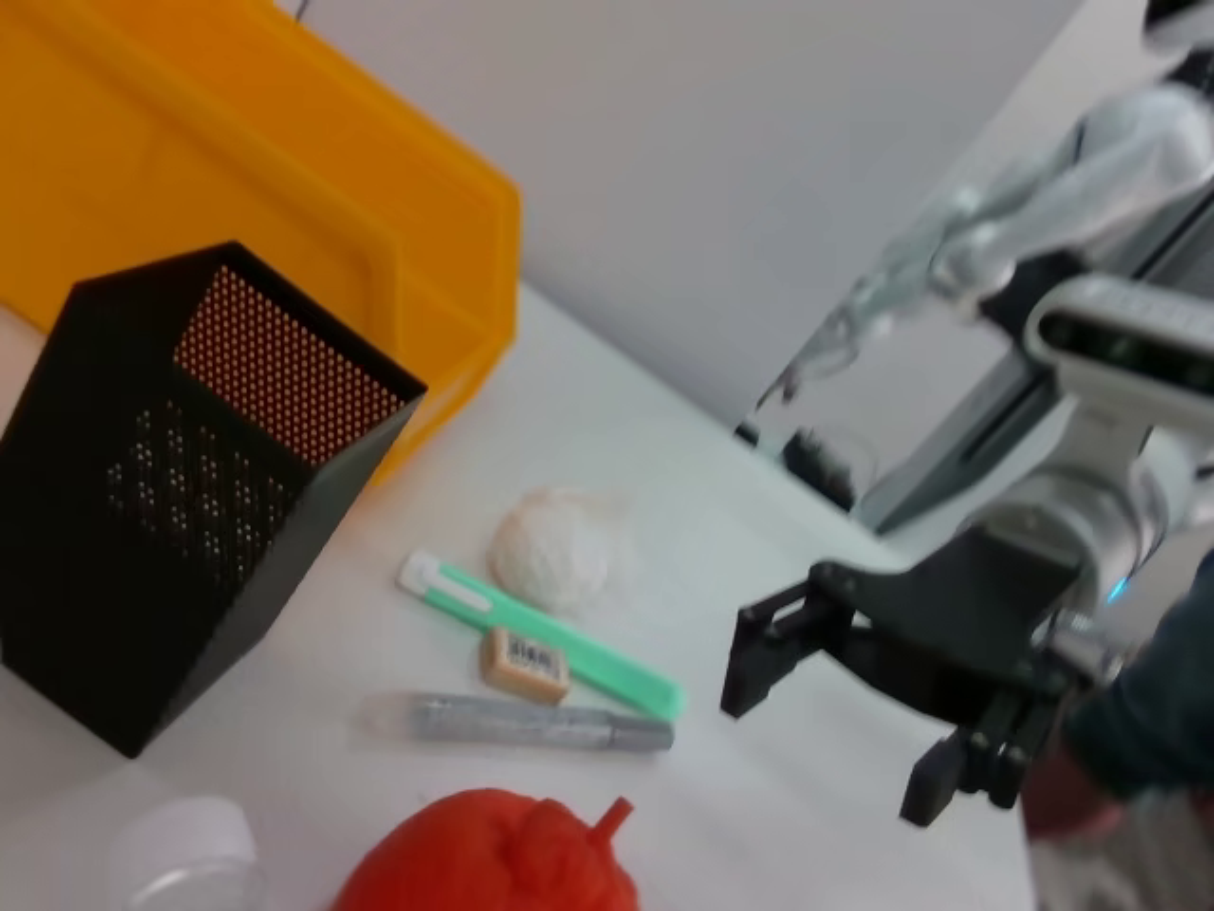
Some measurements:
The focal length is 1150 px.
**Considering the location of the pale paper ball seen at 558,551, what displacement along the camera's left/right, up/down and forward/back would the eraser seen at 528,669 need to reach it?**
0.4 in right, 1.6 in up, 1.2 in forward

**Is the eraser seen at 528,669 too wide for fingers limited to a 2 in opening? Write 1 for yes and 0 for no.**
0

